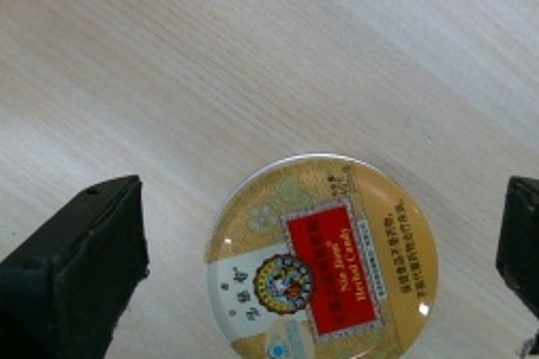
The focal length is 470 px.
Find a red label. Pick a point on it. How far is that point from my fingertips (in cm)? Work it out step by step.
Where the fingertips would meet: at (315, 205), depth ≈ 11.2 cm
Red label: at (321, 268), depth ≈ 13.8 cm
Forward = object depth - fingertip depth = 13.8 - 11.2 = 2.6 cm
Right of the fingertips ≈ 0.4 cm
Down from the fingertips ≈ 2.0 cm
Straight-line distance = √(forward² + right² + down²) = √(2.6² + 0.4² + 2.0²) = 3.3 cm
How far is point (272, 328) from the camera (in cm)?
13.8
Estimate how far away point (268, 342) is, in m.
0.139
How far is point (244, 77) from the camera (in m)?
0.158
